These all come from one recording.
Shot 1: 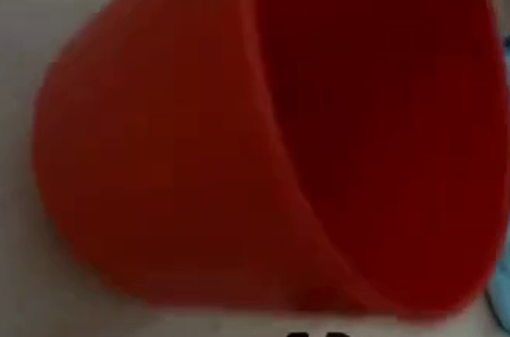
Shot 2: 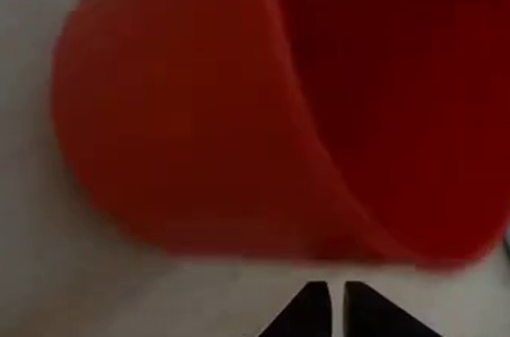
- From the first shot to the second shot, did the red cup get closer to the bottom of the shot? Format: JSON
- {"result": "no"}
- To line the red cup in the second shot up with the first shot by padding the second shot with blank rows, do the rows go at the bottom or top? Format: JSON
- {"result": "top"}
